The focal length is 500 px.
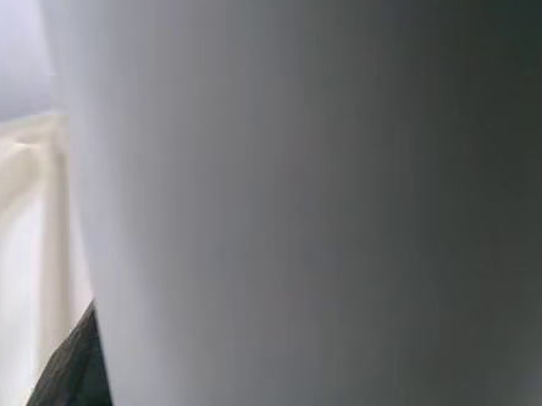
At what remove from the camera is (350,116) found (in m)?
0.044

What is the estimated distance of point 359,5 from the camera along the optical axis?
1.62 inches

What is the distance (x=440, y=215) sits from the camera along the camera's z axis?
0.048 metres

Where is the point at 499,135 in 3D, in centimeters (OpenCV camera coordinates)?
(2.0, -0.6, 4.6)

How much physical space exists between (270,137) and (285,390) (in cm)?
2.9

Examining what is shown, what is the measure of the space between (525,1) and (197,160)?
31 mm

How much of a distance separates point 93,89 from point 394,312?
0.037 metres

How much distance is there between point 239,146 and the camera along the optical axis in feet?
0.149

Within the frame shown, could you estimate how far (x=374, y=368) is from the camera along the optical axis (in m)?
0.053

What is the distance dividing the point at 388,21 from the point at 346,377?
36mm

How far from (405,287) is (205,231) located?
21 mm

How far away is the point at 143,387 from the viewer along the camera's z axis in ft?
0.194

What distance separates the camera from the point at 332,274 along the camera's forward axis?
0.162ft

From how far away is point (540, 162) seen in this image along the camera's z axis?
0.157 ft

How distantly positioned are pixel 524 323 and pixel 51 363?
0.190 feet

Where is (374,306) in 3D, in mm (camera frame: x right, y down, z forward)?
(10, 11, 51)

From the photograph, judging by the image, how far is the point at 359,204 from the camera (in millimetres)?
47

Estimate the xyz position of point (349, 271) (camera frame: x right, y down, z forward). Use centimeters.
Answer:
(0.8, 0.7, 4.9)
